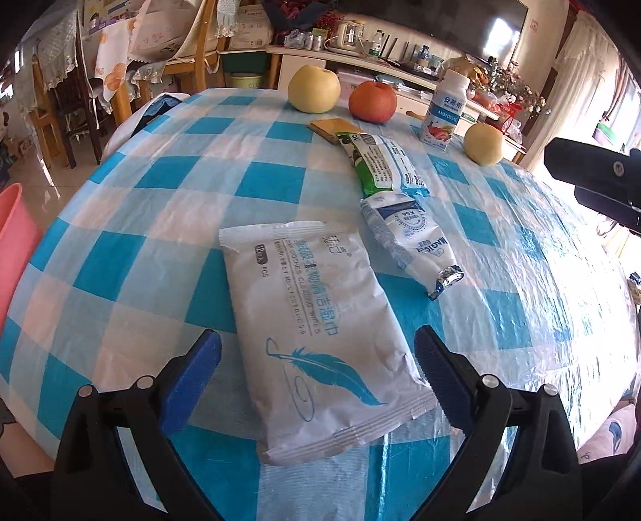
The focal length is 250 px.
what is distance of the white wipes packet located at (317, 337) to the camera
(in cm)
11.4 cm

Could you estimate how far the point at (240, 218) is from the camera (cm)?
17.9 cm

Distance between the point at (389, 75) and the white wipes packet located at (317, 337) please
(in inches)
59.9 in

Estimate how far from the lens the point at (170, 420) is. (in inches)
2.2 in

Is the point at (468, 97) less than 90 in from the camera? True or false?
true

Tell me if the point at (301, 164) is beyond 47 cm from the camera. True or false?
false

